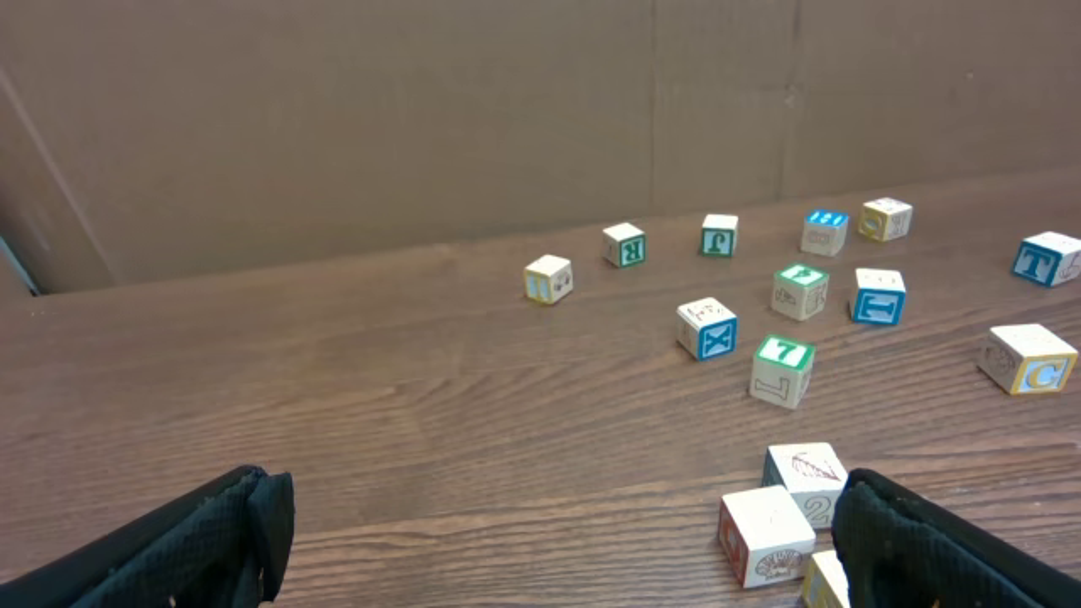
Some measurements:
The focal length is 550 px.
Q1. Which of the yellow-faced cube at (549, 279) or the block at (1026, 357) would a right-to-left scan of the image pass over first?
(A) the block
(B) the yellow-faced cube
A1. (A) the block

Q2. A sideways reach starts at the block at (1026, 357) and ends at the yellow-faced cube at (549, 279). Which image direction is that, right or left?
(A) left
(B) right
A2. (A) left

